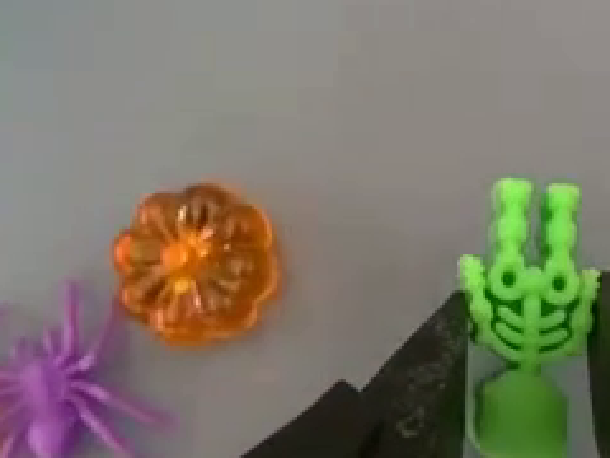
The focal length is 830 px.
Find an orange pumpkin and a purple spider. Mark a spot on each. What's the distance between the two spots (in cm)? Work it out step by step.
Orange pumpkin: at (196, 260), depth ≈ 11.9 cm
Purple spider: at (44, 400), depth ≈ 11.8 cm
Offset across the image ≈ 3.0 cm
Depth offset = 11.9 − 11.8 = 0.1 cm
Straight-line distance = √(offset across the image² + depth offset²) = √(3.0² + 0.1²) = 3.0 cm
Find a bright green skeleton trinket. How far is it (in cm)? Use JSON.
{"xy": [529, 301], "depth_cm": 10.3}
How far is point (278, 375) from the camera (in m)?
0.122
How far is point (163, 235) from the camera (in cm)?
12.0
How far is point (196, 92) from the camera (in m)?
0.131
